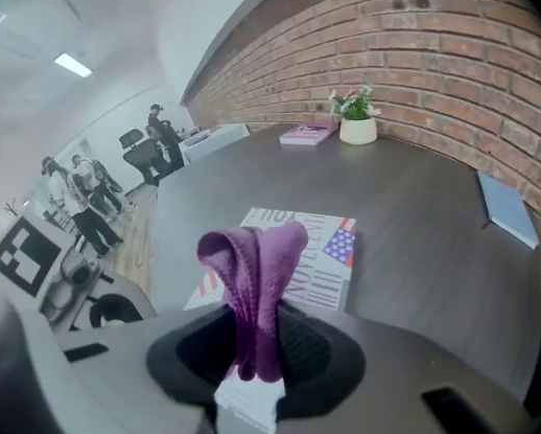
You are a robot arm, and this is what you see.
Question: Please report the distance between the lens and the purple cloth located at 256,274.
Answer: 96 mm.

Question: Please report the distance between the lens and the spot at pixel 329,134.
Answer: 569 mm.

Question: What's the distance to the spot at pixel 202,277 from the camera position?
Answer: 233 mm.

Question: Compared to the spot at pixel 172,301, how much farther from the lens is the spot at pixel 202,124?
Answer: 2462 mm.

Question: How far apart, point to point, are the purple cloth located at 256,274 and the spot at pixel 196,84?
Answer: 2676 mm.

